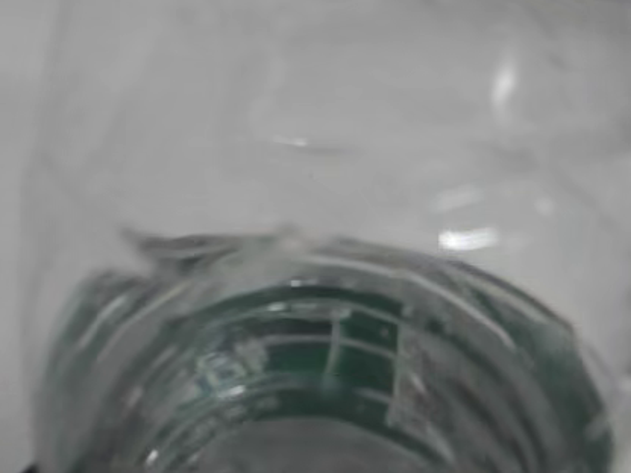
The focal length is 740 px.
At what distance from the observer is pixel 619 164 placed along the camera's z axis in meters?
0.338

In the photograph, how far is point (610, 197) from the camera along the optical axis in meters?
0.312

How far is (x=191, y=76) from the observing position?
15.17 inches

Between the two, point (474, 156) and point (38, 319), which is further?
point (474, 156)

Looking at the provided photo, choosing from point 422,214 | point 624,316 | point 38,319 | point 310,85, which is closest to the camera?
point 38,319

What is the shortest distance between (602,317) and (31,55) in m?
0.316

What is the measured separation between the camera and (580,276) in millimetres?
265

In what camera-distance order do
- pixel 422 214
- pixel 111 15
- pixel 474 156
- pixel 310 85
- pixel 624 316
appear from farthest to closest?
pixel 111 15
pixel 310 85
pixel 474 156
pixel 422 214
pixel 624 316

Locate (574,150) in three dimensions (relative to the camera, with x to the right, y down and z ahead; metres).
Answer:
(0.118, -0.039, 0.347)

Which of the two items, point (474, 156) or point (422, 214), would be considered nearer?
point (422, 214)

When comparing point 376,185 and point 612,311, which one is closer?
point 612,311

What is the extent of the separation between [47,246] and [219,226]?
0.196 ft

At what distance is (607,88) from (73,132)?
0.284 m

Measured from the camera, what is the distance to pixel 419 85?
15.82 inches

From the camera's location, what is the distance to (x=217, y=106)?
1.180 feet

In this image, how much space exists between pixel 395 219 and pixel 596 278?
74mm

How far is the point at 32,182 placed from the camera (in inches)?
11.42

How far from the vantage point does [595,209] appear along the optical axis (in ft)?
0.994

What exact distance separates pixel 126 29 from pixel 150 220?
0.206m

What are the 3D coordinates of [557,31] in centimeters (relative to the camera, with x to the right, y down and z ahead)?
(15.5, -13.2, 48.6)

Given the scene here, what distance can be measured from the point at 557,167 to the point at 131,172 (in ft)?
0.602

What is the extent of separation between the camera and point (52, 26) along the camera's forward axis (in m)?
0.442

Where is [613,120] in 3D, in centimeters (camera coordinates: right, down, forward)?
(14.8, -5.8, 37.8)
